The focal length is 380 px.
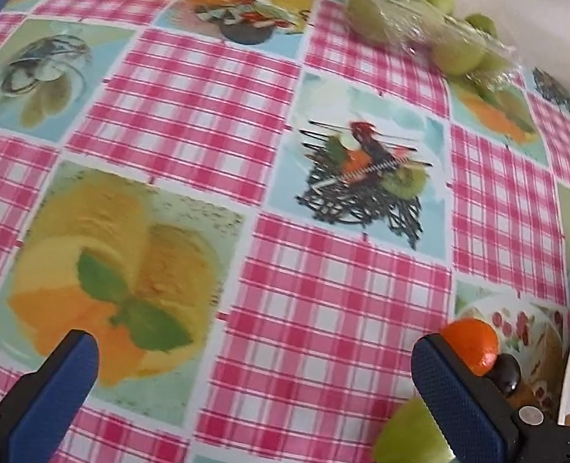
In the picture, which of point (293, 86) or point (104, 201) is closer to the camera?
point (104, 201)

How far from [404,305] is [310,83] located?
0.164 m

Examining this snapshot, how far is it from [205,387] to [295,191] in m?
0.119

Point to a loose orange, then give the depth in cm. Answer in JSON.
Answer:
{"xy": [472, 342], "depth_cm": 16.7}

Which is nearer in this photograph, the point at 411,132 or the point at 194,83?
the point at 194,83

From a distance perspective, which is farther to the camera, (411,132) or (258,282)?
(411,132)

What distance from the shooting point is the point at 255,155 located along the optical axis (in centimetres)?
22.1

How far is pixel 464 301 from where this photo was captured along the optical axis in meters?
0.212

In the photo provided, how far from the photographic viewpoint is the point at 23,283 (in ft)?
0.526

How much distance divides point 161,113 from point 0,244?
0.417ft

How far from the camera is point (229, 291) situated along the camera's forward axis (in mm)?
185

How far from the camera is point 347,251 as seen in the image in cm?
20.8

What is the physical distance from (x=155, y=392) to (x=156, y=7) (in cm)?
28.8

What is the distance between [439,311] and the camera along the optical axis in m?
0.206

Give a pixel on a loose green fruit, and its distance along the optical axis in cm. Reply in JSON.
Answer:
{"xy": [408, 441], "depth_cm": 14.4}

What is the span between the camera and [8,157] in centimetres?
18.3

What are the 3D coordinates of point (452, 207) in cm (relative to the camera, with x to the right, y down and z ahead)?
(11.5, -1.6, 24.0)

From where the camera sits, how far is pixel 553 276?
24.0cm

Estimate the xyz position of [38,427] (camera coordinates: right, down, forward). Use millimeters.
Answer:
(-55, 45, 63)
